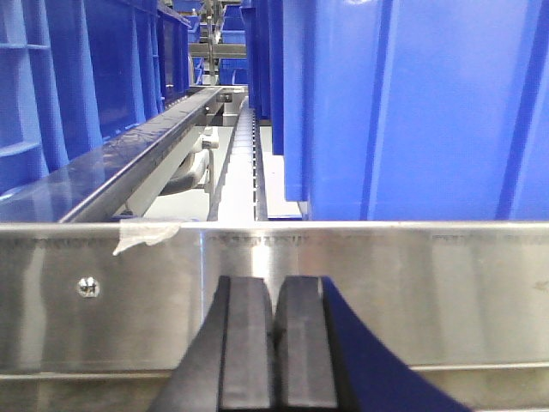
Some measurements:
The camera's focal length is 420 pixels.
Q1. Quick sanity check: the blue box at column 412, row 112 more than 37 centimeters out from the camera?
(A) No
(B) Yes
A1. (A) No

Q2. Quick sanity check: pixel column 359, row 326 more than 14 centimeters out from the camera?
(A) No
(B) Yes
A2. (A) No

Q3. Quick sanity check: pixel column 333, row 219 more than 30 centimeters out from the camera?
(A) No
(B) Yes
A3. (A) No

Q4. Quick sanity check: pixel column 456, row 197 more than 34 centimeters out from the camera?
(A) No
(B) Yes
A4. (A) No

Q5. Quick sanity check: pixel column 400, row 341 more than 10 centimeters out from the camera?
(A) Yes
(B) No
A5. (A) Yes

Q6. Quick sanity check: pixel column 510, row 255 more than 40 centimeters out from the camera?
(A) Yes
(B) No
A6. (B) No

